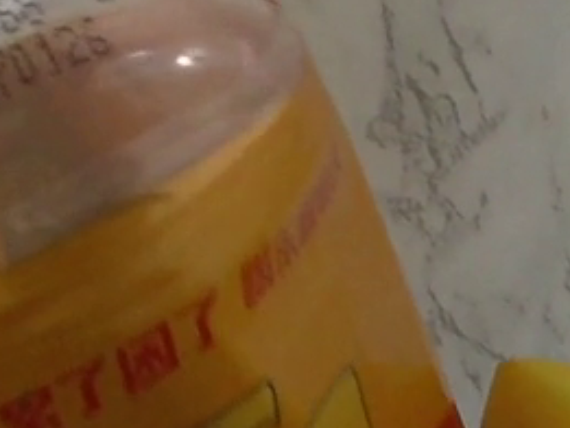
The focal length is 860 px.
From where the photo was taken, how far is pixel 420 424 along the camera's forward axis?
3.27 inches

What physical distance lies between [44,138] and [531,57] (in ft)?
0.28

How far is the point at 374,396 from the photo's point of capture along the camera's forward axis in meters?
0.08

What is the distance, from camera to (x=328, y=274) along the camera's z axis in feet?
0.24

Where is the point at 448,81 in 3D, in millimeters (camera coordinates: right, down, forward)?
(23, -19, 124)

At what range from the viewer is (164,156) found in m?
0.06

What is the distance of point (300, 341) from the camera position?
0.233ft

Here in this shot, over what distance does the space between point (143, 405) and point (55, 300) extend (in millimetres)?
10

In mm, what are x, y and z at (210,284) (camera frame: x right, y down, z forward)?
(-6, 5, 64)

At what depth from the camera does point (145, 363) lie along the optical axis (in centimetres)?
6.3

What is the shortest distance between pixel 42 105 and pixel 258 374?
1.05 inches

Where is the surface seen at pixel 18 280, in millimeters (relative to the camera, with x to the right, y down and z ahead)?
(-19, 5, 59)

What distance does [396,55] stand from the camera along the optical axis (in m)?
0.12

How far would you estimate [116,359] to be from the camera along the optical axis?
6.2 cm

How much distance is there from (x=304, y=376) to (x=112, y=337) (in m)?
0.02

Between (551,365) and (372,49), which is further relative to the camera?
(372,49)

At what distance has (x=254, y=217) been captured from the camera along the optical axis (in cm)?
6.7
